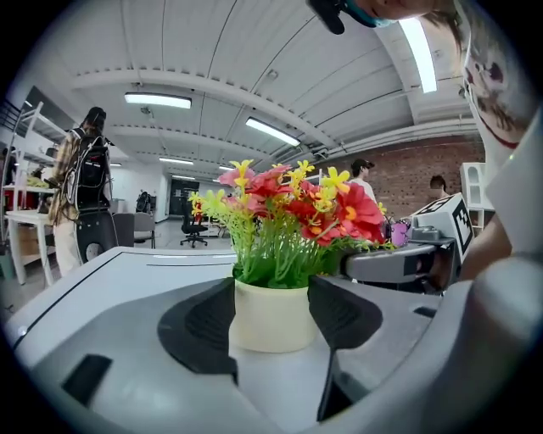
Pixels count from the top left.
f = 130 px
Estimate the camera's range to the surface at [325, 100].
A. 171 centimetres
B. 304 centimetres
C. 539 centimetres

A

In terms of distance from the camera, does the surface at [197, 169] exceed the surface at [334, 154]?
A. No
B. Yes

B

Does the camera see the surface at [195, 148] at a greater distance than the surface at [195, 164]?
A. Yes
B. No

B

What is the depth value of the surface at [381, 196]?
A. 220 centimetres
B. 103 centimetres

A

Checking: how far is the surface at [176, 271] from my camera right now?
A. 24 centimetres
B. 45 centimetres

A

Estimate, in the real 3D scene, the distance from the surface at [334, 154] to the surface at [325, 100].
A. 147 centimetres
B. 75 centimetres

A

If you measured straight from the surface at [381, 196] to the surface at [195, 164] with a ruler, what would you get?
A. 637 centimetres
B. 370 centimetres

A

